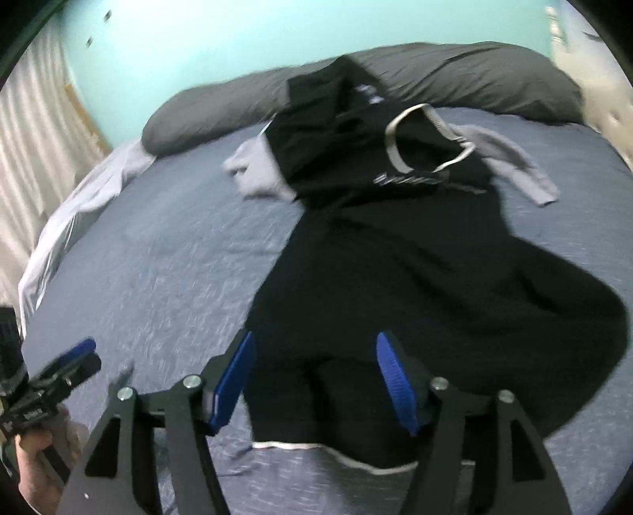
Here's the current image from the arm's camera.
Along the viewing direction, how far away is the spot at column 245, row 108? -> 25.8 inches
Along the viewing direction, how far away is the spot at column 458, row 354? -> 6.0 inches
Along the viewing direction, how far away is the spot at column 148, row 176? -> 30.5 inches
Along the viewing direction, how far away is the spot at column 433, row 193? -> 9.3 inches
